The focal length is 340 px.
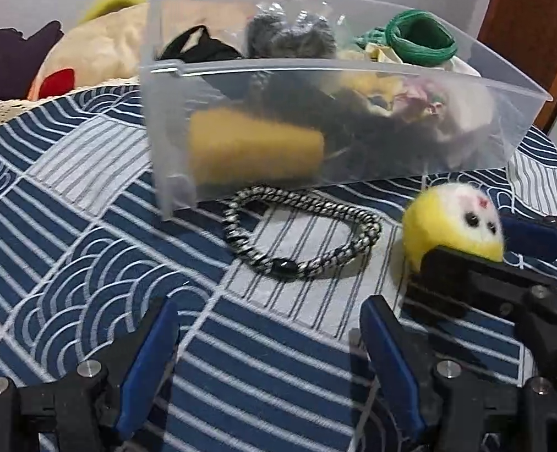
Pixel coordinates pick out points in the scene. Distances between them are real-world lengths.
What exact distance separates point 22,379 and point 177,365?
6.9 cm

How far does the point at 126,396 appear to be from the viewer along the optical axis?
0.067 meters

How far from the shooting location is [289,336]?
5.08 inches

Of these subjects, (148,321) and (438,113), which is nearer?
(148,321)

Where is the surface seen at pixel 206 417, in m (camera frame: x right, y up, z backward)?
(-0.025, -0.068, -0.105)

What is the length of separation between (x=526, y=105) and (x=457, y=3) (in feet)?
7.134

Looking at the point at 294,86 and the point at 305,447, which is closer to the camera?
the point at 305,447

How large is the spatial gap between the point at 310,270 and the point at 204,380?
6.4 cm

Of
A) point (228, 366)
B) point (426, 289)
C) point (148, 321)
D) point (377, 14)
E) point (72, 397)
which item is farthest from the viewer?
point (377, 14)

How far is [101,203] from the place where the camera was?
0.521 feet

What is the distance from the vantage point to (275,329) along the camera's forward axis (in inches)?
5.12

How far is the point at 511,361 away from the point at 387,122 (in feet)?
0.433

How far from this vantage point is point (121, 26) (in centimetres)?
53.2

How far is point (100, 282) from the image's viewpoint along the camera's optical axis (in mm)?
131

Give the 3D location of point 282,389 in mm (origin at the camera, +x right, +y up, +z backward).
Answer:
(2, -60, -115)

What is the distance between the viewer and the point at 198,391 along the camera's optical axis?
0.111 meters

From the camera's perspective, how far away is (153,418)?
10.1 cm
